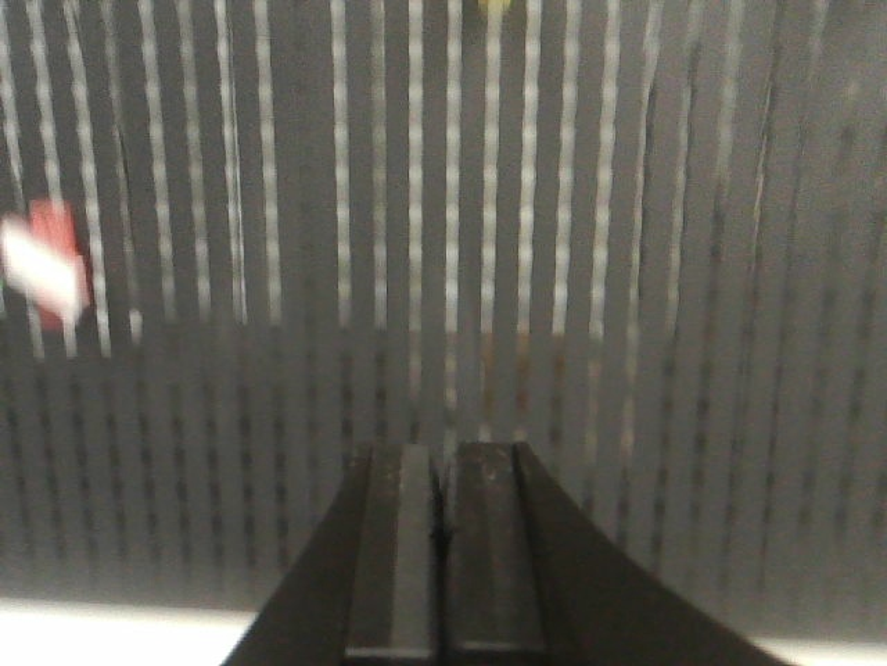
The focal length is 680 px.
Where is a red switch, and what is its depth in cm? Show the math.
Pixel: (43, 264)
Edges: (28, 212), (62, 331)
Size in pixels = √((62 - 28)² + (331 - 212)²) = 124 px
Physical size ≈ 5.6 cm
Depth = focal length × physical size / size in pixels = 680 × 5.6 / 124 = 30.7 cm
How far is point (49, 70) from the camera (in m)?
0.30
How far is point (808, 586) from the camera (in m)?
0.33
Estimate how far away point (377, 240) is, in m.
0.31
